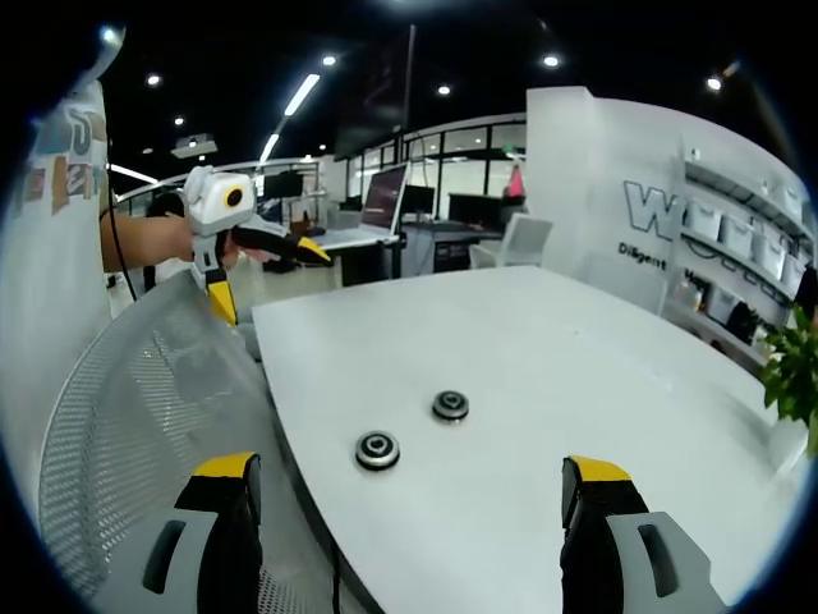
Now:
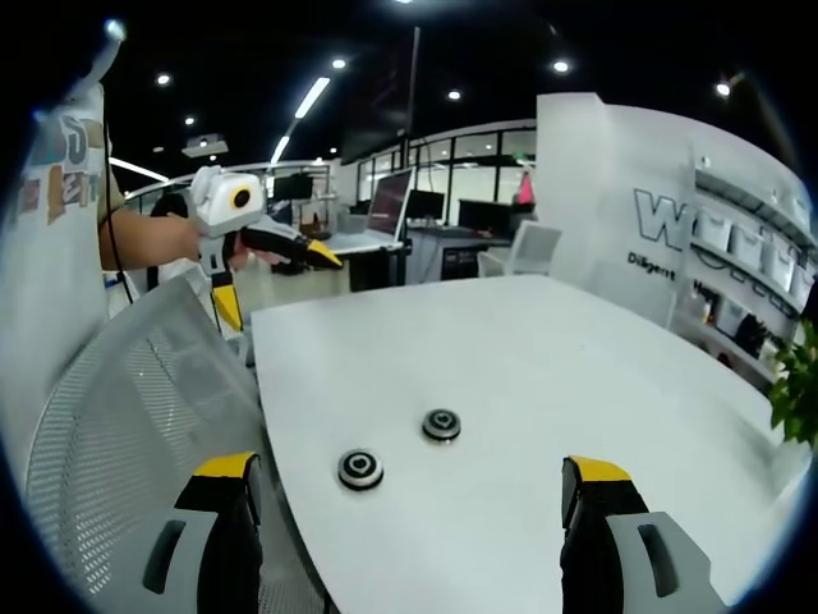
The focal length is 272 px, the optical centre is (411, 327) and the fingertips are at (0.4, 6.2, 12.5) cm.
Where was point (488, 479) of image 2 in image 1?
[498, 456]
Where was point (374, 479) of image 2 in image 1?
[391, 459]
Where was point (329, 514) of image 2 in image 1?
[347, 494]
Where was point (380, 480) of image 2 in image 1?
[396, 460]
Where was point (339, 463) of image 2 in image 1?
[356, 444]
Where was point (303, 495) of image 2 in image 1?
[321, 477]
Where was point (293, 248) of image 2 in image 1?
[283, 245]
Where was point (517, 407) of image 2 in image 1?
[519, 389]
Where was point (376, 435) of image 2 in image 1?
[388, 418]
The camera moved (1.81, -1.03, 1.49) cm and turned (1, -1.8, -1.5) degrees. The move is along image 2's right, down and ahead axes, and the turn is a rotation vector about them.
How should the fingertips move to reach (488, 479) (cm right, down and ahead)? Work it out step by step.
Match in image 1: (498, 456)
Lens distortion: too large to triangulate
Depth by eye ≈ 23.4 cm
Right of the camera ≈ 7.7 cm
Down from the camera ≈ 15.2 cm
Offset = (right, down, depth) − fingertips = (7.7, 15.2, 23.4) − (0.4, 6.2, 12.5) = (7.3, 9.0, 10.9) cm
Would closing now pinch that exact spot? no
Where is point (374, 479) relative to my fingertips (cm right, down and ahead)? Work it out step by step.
Match in image 1: (391, 459)
Lens distortion: too large to triangulate
Depth by eye ≈ 21.2 cm
Right of the camera ≈ -3.3 cm
Down from the camera ≈ 13.5 cm
Offset = (right, down, depth) − fingertips = (-3.3, 13.5, 21.2) − (0.4, 6.2, 12.5) = (-3.7, 7.3, 8.7) cm
Would closing now pinch that exact spot? no
